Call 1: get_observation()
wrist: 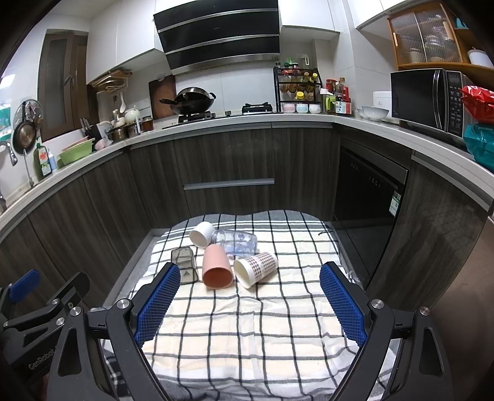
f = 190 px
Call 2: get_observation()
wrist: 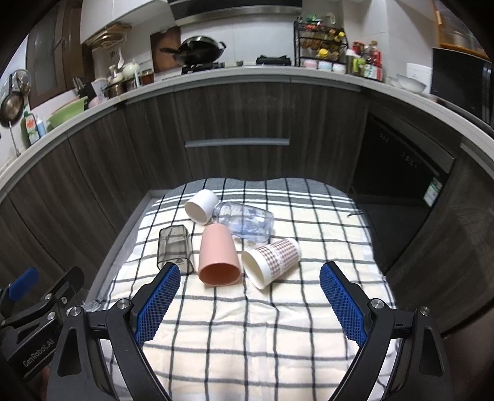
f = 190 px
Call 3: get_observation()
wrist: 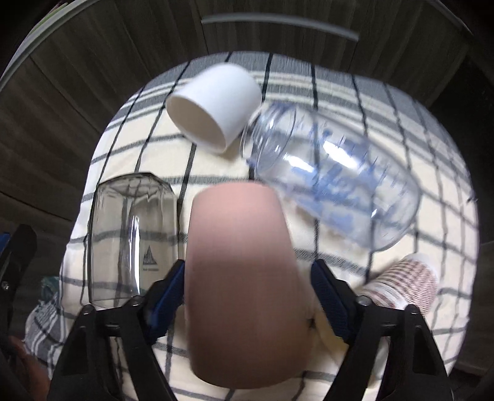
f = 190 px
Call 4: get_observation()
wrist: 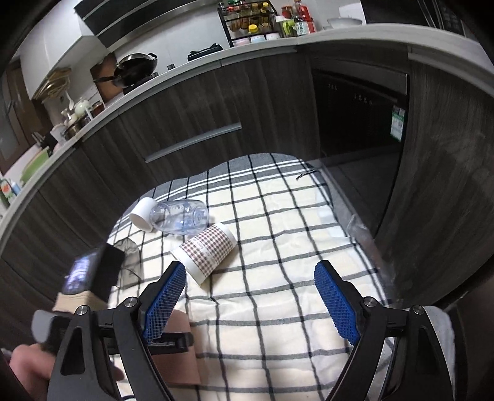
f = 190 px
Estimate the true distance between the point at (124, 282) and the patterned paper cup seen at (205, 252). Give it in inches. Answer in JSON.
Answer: {"estimate_in": 9.1}
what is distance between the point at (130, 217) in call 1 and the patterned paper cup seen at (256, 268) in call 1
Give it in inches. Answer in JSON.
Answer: {"estimate_in": 44.1}
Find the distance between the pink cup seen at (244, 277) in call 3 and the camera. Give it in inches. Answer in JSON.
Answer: {"estimate_in": 3.2}
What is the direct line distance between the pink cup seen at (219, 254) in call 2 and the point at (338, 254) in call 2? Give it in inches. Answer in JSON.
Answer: {"estimate_in": 9.8}
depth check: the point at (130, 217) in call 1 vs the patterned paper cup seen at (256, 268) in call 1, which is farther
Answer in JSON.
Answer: {"estimate": "point at (130, 217) in call 1"}
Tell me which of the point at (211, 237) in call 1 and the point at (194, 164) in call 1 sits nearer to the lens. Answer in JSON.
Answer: {"estimate": "point at (211, 237) in call 1"}
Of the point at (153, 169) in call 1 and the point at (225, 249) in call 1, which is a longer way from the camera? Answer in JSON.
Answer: {"estimate": "point at (153, 169) in call 1"}
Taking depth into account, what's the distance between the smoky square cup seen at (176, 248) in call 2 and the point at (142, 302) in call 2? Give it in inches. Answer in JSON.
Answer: {"estimate_in": 13.2}
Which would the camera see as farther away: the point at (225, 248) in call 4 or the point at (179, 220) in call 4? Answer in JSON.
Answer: {"estimate": "point at (179, 220) in call 4"}
